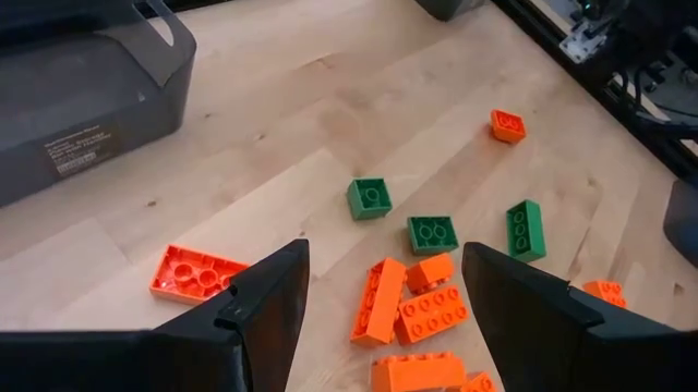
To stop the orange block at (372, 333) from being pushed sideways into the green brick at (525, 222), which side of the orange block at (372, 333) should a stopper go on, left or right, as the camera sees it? Right.
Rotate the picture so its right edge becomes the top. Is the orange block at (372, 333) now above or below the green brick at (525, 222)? Below.
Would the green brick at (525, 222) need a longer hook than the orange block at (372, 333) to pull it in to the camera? Yes.
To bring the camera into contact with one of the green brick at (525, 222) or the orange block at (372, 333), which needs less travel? The orange block.
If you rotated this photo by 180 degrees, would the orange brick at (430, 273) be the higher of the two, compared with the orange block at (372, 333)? No.
